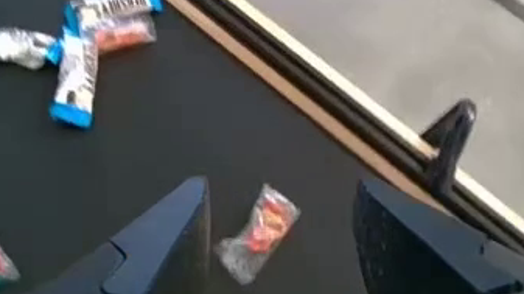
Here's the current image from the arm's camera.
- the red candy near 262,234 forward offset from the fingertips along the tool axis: 25.6 cm.
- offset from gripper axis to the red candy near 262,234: 0.6 cm to the right; 18.5 cm down.
